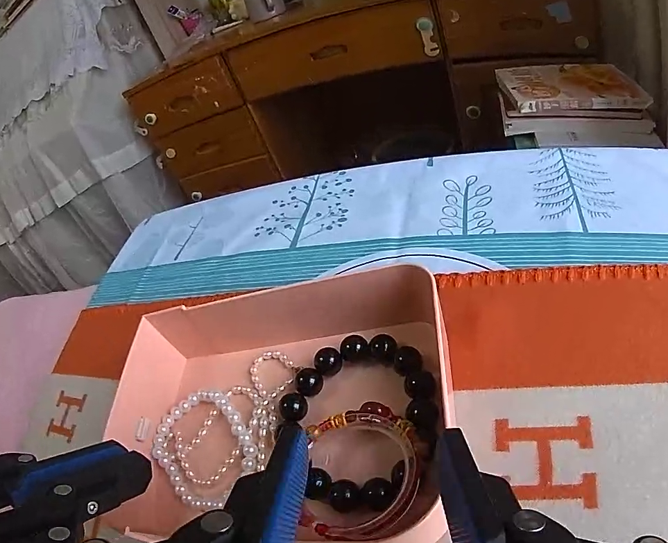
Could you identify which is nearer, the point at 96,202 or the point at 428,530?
the point at 428,530

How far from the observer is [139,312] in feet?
1.104

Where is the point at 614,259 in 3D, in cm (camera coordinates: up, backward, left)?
(1.3, -21.4, -16.6)

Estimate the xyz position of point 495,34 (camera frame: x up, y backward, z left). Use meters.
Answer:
(0.513, -0.749, -0.320)

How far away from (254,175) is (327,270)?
963mm

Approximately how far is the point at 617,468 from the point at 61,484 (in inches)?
8.61

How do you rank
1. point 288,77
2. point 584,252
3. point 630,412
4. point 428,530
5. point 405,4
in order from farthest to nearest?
point 288,77
point 405,4
point 584,252
point 630,412
point 428,530

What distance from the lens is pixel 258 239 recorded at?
34.6cm

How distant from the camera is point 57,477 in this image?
0.114 metres

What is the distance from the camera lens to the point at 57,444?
0.269m

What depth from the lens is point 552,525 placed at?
2.53 inches

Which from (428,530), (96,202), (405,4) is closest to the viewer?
(428,530)

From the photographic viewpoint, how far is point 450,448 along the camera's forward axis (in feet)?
0.327

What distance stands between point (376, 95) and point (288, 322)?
116.0 cm

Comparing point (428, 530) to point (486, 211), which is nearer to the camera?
point (428, 530)

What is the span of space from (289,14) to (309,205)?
839 millimetres

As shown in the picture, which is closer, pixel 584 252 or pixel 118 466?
pixel 118 466

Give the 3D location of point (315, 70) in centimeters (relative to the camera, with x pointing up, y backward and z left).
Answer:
(47.2, -91.5, 5.1)

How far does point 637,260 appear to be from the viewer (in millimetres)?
207

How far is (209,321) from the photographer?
0.240 metres

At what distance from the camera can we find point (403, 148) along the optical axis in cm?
123.0

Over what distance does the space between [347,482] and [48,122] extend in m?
1.404

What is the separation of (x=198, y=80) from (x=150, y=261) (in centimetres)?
77.5
